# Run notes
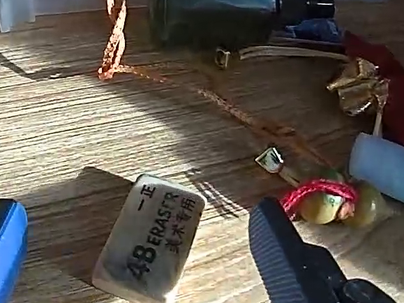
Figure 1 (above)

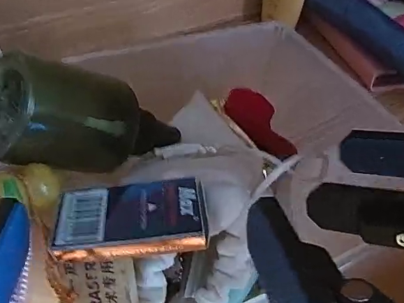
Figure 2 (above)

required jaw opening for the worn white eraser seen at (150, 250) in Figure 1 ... 2.4 cm
